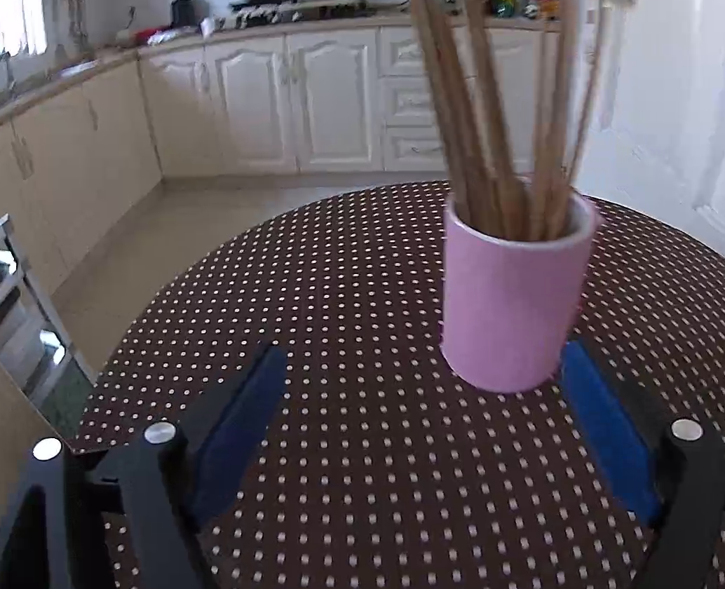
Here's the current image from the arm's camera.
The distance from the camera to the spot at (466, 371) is 257 mm.
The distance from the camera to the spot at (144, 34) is 1885 mm.
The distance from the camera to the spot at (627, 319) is 285 mm.
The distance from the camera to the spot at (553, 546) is 175 mm.
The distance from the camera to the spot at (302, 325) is 317 mm.
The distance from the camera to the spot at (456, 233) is 207 mm.
